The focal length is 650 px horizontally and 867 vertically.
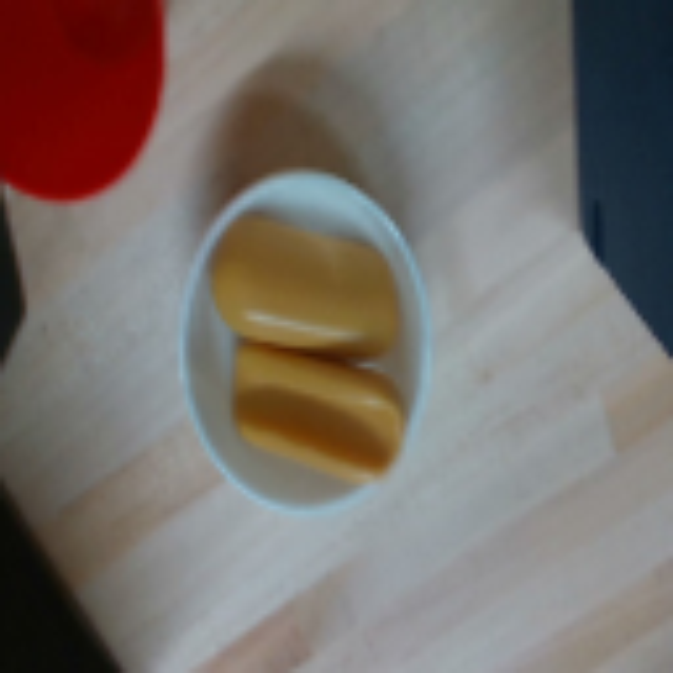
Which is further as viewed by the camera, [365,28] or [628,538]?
[628,538]

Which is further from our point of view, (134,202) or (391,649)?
(391,649)

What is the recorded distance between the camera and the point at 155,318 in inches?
12.71

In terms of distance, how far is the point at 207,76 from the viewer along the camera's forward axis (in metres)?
0.288

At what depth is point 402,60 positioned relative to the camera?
292mm

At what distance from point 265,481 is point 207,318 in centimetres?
6.2

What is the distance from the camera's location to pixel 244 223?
289 mm

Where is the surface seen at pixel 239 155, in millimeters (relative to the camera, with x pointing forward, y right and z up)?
(300, -45, 62)

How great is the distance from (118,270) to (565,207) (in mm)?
218

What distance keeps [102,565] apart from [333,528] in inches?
5.16

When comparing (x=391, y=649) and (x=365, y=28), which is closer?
(x=365, y=28)

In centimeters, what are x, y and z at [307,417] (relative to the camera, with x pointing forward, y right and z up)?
(29.7, -1.4, -2.9)

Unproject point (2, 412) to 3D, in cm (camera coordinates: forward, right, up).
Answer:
(33.4, -17.0, -3.0)

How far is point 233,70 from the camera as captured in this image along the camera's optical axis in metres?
0.289

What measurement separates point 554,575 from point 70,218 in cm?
31.1

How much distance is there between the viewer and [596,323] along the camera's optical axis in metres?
0.343

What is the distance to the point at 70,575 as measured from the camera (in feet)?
1.212

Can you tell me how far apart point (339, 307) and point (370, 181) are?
5.1 cm

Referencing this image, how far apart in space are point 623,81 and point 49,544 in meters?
0.332

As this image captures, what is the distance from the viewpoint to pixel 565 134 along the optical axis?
30.9 centimetres

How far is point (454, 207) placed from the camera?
31.6 centimetres
